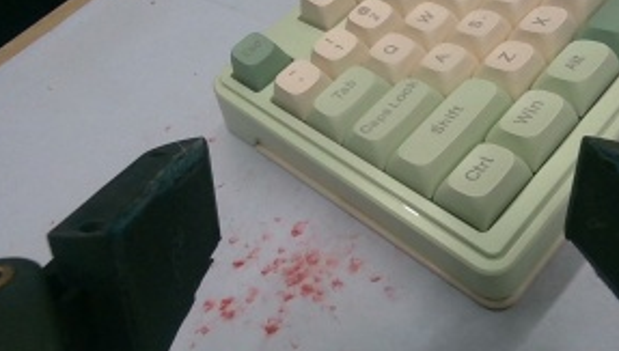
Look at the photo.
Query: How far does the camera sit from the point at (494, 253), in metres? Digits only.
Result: 0.11
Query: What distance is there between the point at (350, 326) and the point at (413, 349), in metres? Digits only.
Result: 0.02
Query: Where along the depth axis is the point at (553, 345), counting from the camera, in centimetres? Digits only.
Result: 11
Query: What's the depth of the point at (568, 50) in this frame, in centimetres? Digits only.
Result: 13
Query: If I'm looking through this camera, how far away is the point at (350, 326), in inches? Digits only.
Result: 6
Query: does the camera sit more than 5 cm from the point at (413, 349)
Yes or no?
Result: yes
